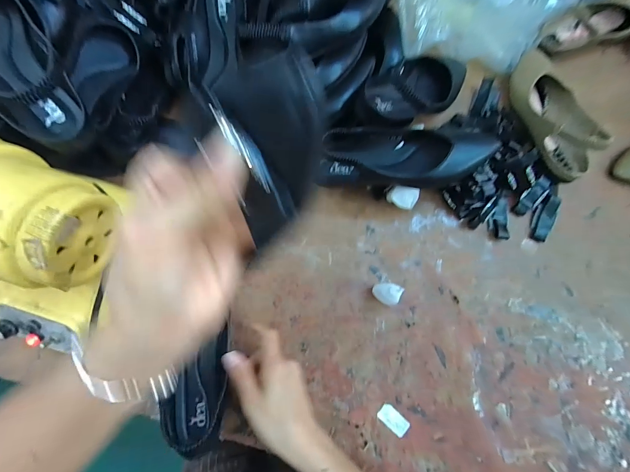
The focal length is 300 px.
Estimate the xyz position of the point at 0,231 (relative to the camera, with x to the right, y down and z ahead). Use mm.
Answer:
(-239, -3, 229)

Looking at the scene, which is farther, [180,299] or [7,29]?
[7,29]

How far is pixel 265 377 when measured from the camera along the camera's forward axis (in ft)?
1.081

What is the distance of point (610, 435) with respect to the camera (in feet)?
1.280

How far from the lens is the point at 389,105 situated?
1.345 feet

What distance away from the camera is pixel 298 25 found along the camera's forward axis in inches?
14.50

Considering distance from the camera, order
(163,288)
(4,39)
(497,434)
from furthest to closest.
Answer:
1. (497,434)
2. (4,39)
3. (163,288)

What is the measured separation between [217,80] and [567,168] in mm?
542

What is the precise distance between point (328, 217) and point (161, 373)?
12.04 inches

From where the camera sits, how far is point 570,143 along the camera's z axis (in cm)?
46.7

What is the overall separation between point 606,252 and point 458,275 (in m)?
0.240

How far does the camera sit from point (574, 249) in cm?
46.1

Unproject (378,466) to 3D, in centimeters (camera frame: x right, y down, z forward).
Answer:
(7.8, 28.3, 37.3)

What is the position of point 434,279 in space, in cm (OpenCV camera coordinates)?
(17.1, 6.3, 43.3)

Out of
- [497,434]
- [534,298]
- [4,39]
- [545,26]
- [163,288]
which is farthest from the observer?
[545,26]

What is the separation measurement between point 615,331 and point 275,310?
0.482 metres

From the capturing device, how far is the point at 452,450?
0.382 metres

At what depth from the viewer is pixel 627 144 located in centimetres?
50.3

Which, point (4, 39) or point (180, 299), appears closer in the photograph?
point (180, 299)

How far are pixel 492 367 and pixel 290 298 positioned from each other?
0.290 metres

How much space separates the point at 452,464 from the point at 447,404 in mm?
66

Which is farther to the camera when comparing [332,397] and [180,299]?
[332,397]

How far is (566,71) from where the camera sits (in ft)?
2.020
